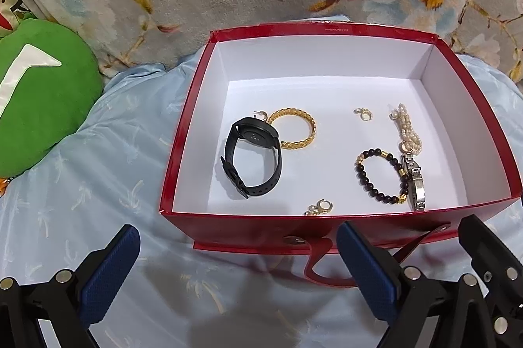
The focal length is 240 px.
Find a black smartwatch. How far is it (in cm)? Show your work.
Position in the image: (256, 131)
Edges: (244, 118), (258, 195)
Size in the image = √((258 − 244)² + (195 − 118)²) = 78 px
Real size ≈ 8.1 cm
Distance = focal length × real size ÷ size in the image = 240 × 8.1 ÷ 78 = 24.9 cm
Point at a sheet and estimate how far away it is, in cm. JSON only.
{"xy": [195, 329], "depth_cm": 17.1}
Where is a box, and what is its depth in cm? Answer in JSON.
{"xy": [326, 69], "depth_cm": 31.2}
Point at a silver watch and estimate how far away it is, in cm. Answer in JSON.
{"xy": [415, 184], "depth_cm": 19.8}
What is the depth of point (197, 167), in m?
0.23
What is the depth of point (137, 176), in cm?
28.8
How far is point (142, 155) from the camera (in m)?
0.30
